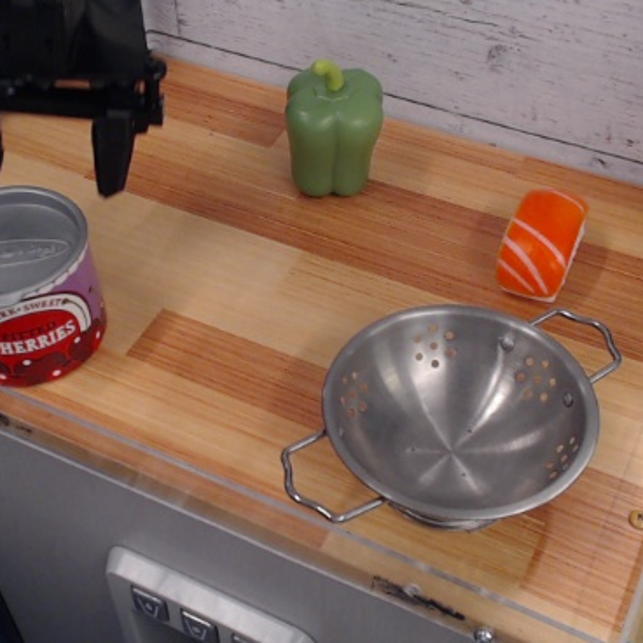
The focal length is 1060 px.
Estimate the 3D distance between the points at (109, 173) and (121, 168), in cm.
0.7
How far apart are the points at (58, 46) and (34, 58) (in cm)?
1.2
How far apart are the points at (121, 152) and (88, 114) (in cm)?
2.1
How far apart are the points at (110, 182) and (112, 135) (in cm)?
2.9
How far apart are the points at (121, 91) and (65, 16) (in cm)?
4.0
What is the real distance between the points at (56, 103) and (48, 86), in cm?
1.0
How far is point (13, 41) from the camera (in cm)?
40.9
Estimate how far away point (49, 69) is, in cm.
41.9
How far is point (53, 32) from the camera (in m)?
0.406
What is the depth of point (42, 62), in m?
0.416
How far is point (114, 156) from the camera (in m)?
0.449
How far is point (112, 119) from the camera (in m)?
0.434
